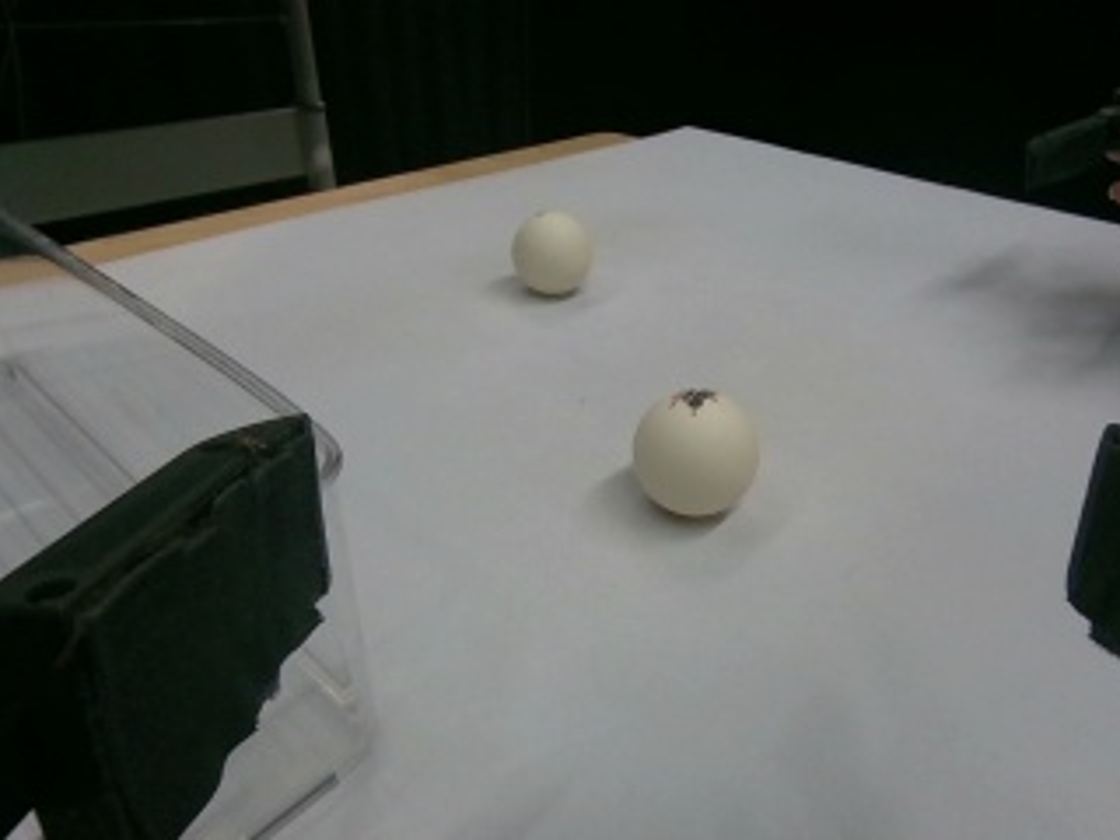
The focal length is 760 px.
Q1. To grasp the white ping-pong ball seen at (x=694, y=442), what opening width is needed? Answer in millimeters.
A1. 38 mm wide.

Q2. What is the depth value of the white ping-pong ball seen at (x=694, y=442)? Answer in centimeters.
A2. Approximately 22.6 cm.

